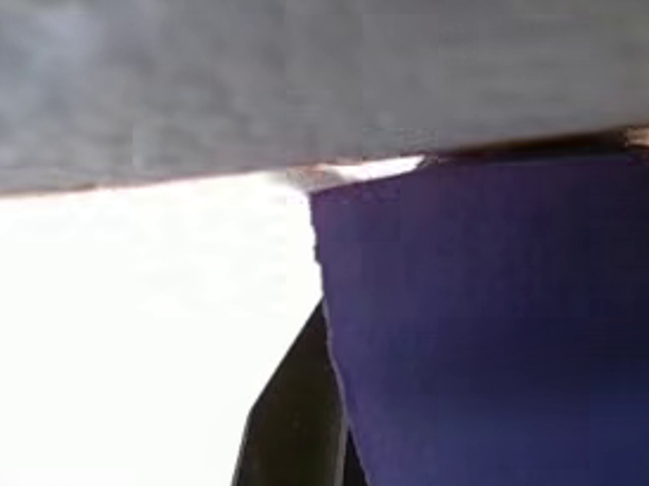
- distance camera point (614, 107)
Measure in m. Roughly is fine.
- Roughly 0.05 m
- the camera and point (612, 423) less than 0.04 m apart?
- No
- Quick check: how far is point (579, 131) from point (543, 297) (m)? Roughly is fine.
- Roughly 0.01 m
